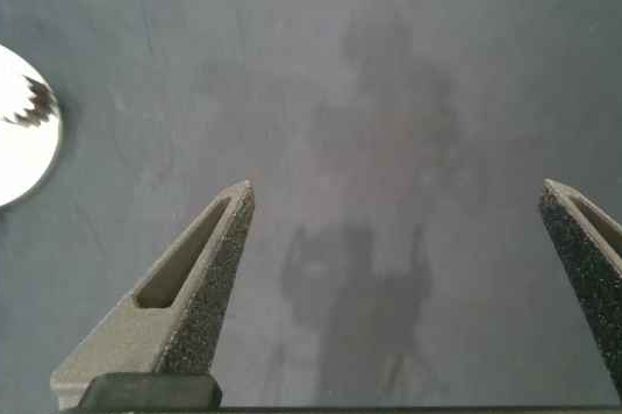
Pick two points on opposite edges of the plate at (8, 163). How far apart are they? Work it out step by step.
Real size ≈ 11.5 cm
Edge pixels: (23, 59), (23, 195)
Apparent size = 195 - 59 = 136 px
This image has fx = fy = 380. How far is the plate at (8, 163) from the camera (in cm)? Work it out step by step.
Depth = focal length × real size / apparent size = 380 × 11.5 / 136 = 32.1 cm
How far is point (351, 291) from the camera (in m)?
0.334
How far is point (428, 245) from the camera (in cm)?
34.1
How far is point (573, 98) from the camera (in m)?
0.356
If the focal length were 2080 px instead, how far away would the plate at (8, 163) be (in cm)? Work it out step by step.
Depth = focal length × real size / apparent size = 2080 × 11.5 / 136 = 175.9 cm
